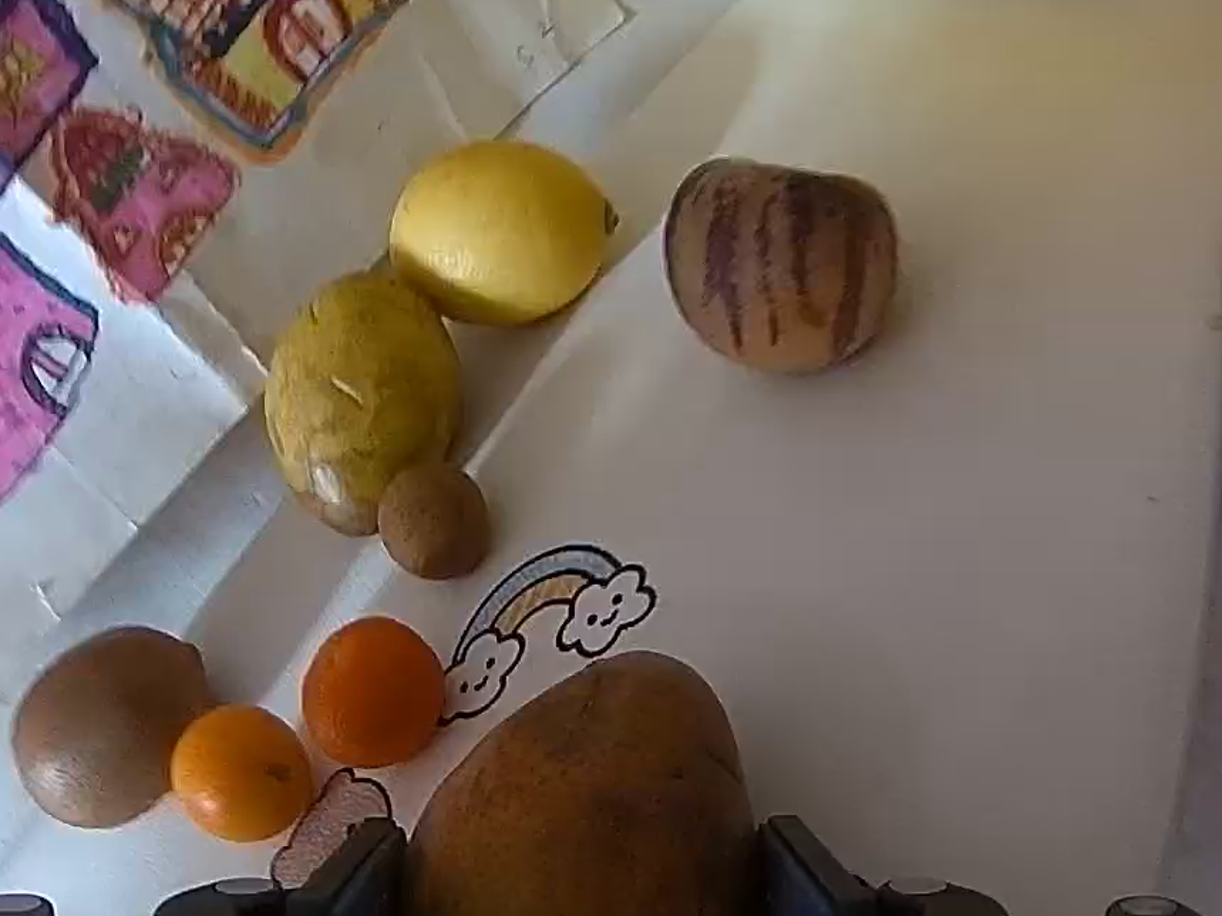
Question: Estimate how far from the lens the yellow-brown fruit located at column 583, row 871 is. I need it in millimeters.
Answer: 117 millimeters

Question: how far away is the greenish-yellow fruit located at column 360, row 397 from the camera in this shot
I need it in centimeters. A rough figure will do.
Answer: 26 centimeters

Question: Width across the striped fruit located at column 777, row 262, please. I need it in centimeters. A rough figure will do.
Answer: 5 centimeters

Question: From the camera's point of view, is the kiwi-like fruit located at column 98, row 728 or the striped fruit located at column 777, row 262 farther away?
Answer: the kiwi-like fruit

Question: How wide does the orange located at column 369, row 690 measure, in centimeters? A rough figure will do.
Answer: 3 centimeters

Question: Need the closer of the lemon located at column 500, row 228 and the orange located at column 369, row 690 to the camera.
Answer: the orange

